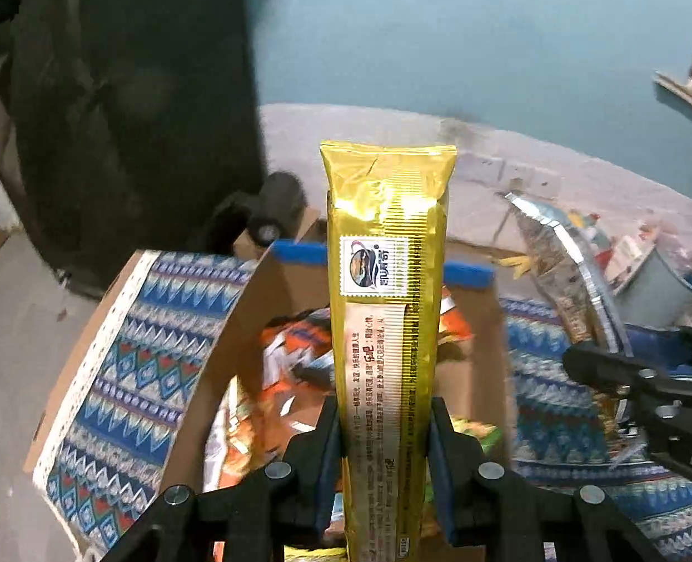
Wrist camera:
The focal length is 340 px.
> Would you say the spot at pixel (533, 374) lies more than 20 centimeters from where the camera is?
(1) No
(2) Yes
(2) Yes
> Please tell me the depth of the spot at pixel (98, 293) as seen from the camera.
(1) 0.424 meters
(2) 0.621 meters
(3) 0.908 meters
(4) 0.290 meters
(3) 0.908 meters
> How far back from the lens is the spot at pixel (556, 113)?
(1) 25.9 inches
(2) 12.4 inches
(1) 25.9 inches
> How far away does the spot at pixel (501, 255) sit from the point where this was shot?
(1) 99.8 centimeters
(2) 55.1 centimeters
(1) 99.8 centimeters
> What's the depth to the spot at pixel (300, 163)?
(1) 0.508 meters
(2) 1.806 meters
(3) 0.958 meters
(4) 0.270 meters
(3) 0.958 meters
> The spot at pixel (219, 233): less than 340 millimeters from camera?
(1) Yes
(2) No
(2) No
